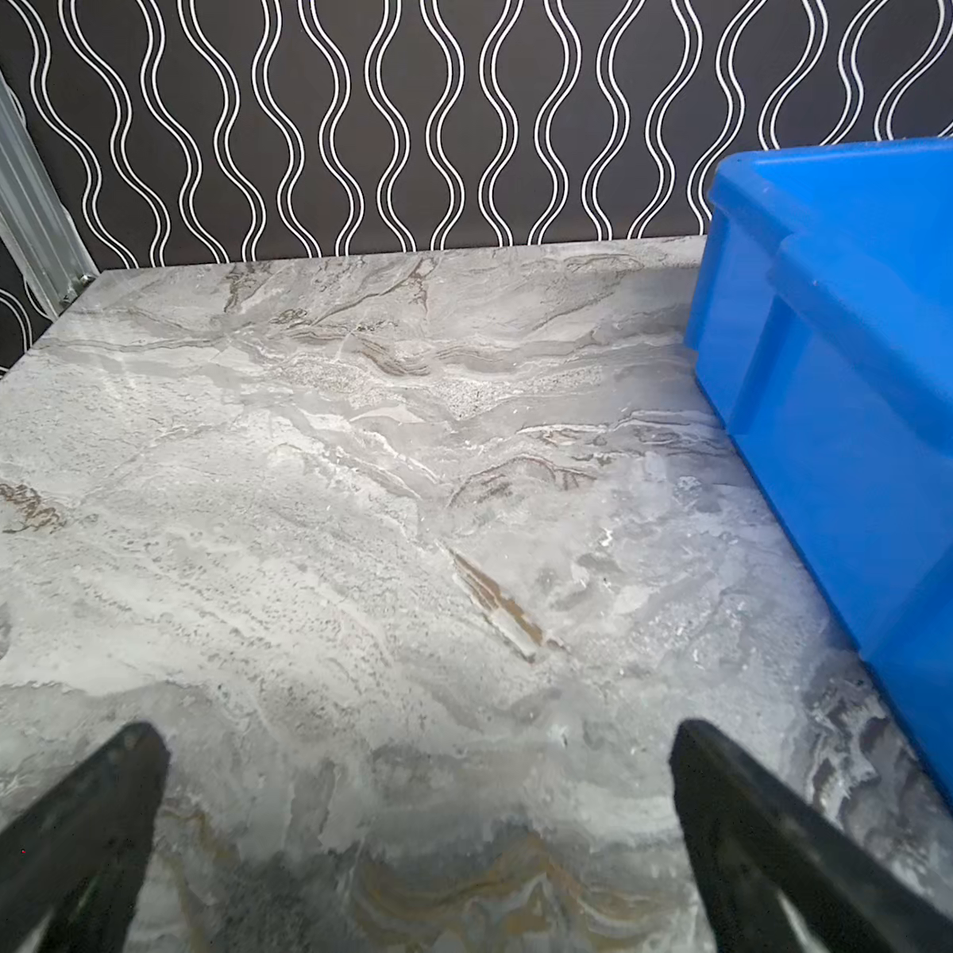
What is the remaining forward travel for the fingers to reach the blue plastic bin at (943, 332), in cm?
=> 6.4
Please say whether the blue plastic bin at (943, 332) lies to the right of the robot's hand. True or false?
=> True.
